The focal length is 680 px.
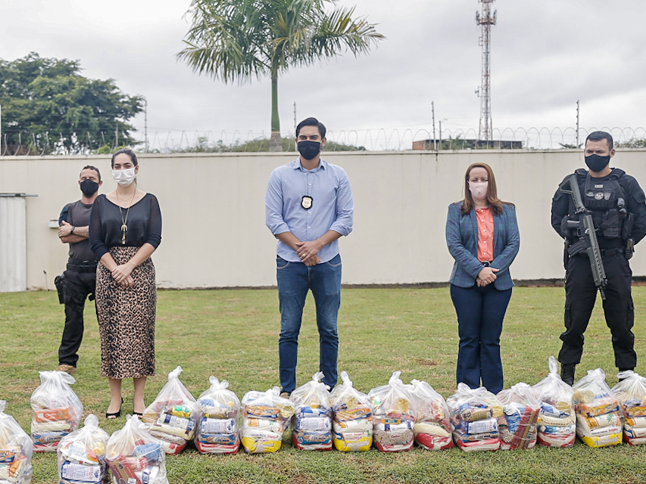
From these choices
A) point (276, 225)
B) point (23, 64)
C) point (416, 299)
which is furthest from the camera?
point (23, 64)

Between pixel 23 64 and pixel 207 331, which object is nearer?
pixel 207 331

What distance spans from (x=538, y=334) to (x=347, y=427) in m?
5.12

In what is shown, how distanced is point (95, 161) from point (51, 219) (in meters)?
1.74

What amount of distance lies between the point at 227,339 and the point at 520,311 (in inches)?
201

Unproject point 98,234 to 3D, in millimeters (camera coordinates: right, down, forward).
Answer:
(-1570, -51, 4593)

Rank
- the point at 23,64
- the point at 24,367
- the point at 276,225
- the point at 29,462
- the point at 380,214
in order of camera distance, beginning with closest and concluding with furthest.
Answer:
the point at 29,462
the point at 276,225
the point at 24,367
the point at 380,214
the point at 23,64

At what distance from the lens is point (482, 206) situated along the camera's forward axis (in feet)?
17.3

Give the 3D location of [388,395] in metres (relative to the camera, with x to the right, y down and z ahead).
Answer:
(0.39, 0.95, 4.24)

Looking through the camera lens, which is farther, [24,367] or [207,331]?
[207,331]

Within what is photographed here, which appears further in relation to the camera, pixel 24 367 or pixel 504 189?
pixel 504 189

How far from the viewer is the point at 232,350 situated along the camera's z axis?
7.40 meters

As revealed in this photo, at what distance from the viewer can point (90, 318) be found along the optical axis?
10.3 meters

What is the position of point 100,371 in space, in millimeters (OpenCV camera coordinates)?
(-2072, 1210, 6121)

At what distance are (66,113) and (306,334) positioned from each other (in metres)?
33.7

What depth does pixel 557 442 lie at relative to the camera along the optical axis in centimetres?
427

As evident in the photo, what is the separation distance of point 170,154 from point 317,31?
4.48m

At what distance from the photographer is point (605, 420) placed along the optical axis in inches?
170

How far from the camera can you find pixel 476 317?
5.09 m

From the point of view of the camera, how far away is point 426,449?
420 centimetres

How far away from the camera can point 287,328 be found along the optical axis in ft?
15.9

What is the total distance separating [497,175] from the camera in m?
15.8

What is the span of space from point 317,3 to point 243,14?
1728 mm
